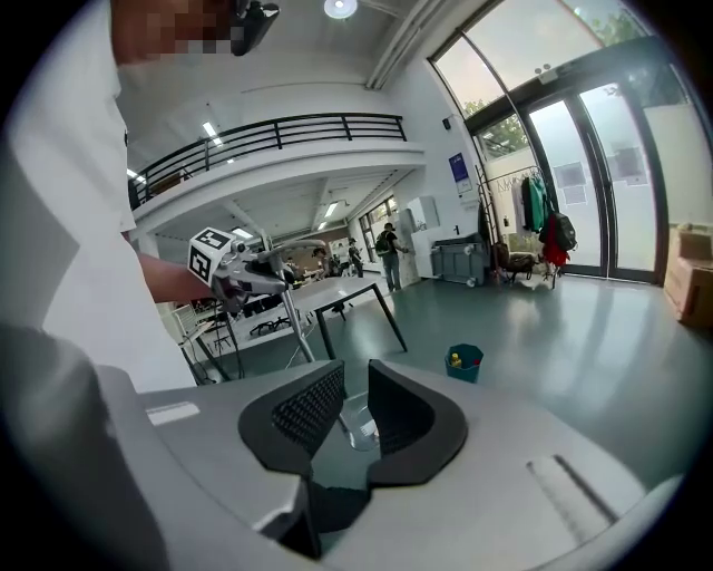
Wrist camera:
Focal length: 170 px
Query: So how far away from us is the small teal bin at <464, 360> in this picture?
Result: That's 0.89 metres.
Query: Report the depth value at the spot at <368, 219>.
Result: About 4.60 metres from the camera.
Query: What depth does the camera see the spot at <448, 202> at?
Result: Depth: 2.69 metres.
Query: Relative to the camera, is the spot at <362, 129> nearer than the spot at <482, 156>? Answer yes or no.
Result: no
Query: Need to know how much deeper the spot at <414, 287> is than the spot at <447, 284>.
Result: About 0.44 metres.
